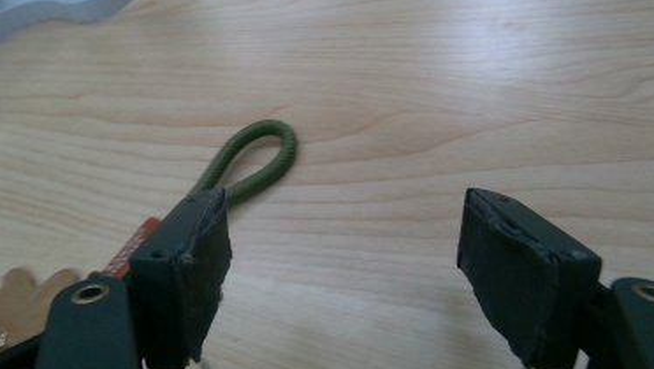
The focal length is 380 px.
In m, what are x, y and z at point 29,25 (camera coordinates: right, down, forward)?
(-0.234, -0.125, 0.293)

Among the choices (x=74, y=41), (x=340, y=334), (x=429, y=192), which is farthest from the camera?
(x=74, y=41)

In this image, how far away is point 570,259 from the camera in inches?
2.57

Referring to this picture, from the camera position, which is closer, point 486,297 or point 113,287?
point 113,287

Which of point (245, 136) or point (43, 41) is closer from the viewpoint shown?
point (245, 136)

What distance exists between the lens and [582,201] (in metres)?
0.136

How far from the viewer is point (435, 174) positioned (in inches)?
6.00

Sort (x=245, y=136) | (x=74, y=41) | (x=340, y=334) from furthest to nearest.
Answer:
(x=74, y=41) → (x=245, y=136) → (x=340, y=334)

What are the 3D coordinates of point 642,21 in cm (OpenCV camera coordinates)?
(14.2, -7.3, 17.8)

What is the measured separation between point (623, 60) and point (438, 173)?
9.7cm

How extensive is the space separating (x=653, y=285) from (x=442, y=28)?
0.547 ft

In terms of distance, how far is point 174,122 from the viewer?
199mm

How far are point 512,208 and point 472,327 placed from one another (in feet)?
0.170

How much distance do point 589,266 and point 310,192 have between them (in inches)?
4.19

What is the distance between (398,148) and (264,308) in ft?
0.275

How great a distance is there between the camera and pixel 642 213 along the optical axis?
130 millimetres

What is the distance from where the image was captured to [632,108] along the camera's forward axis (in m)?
0.153

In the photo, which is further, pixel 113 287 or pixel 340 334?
pixel 340 334

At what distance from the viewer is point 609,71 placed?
166mm

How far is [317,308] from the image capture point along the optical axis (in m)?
0.131

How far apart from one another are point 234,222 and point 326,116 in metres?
0.065

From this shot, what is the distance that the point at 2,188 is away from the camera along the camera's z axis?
0.194 meters

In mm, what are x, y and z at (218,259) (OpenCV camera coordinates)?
(-25, 17, 88)
